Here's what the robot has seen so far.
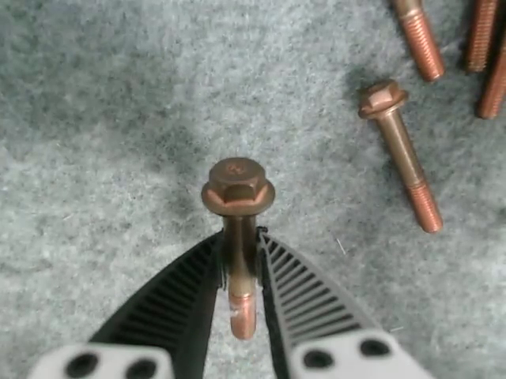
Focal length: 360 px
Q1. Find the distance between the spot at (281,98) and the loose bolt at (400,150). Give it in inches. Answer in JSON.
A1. {"estimate_in": 2.2}

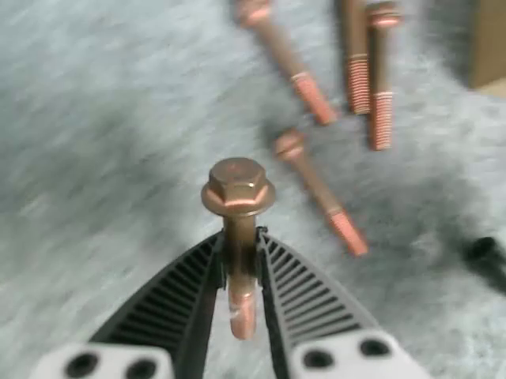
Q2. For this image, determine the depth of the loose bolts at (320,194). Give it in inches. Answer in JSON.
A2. {"estimate_in": 7.3}

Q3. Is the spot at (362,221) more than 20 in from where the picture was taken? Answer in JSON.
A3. {"estimate": false}

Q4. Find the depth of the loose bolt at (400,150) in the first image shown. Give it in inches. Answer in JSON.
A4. {"estimate_in": 6.1}

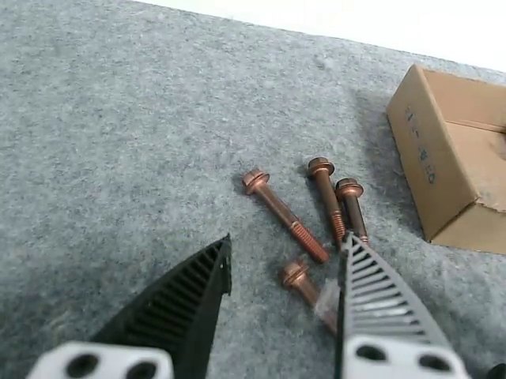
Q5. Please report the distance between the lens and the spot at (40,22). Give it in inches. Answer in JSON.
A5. {"estimate_in": 14.1}

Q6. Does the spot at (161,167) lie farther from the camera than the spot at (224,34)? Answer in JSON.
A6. {"estimate": false}

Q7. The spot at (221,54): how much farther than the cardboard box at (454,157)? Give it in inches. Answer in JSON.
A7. {"estimate_in": 5.4}

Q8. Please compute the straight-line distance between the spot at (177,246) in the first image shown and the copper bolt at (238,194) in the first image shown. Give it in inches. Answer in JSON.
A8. {"estimate_in": 3.0}

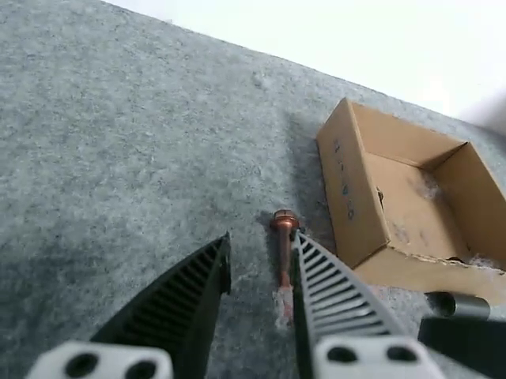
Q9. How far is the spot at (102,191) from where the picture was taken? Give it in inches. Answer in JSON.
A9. {"estimate_in": 9.0}

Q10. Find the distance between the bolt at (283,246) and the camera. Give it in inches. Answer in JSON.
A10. {"estimate_in": 9.8}

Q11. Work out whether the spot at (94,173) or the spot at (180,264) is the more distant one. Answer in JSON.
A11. {"estimate": "spot at (94,173)"}

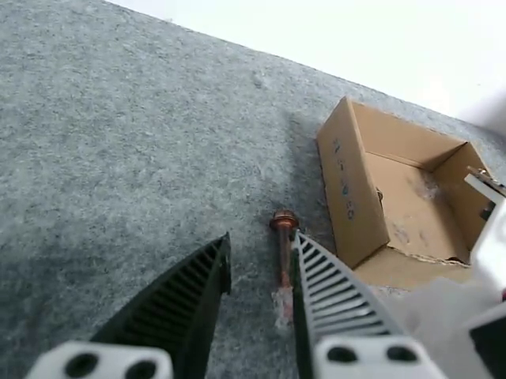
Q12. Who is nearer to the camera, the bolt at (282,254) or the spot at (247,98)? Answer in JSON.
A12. {"estimate": "bolt at (282,254)"}

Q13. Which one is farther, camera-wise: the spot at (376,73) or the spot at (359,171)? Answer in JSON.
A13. {"estimate": "spot at (376,73)"}

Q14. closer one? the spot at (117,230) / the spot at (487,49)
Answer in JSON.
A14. {"estimate": "spot at (117,230)"}

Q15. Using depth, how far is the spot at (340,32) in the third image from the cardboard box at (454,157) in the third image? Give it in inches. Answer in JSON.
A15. {"estimate_in": 11.0}

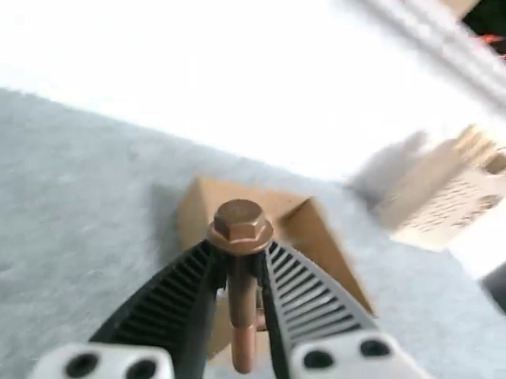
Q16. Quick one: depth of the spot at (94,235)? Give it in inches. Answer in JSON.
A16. {"estimate_in": 11.8}

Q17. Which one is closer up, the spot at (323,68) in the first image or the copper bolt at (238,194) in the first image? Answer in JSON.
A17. {"estimate": "copper bolt at (238,194) in the first image"}

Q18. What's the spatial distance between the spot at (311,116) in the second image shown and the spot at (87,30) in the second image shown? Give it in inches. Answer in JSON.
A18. {"estimate_in": 4.9}

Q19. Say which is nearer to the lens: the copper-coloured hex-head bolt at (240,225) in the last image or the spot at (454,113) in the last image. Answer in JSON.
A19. {"estimate": "copper-coloured hex-head bolt at (240,225) in the last image"}

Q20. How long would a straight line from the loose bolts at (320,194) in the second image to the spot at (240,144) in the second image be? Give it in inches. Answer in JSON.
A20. {"estimate_in": 1.9}

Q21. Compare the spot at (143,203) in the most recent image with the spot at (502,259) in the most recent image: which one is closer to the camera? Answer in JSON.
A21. {"estimate": "spot at (143,203) in the most recent image"}

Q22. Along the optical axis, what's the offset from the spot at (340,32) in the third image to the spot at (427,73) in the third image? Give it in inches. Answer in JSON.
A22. {"estimate_in": -5.1}

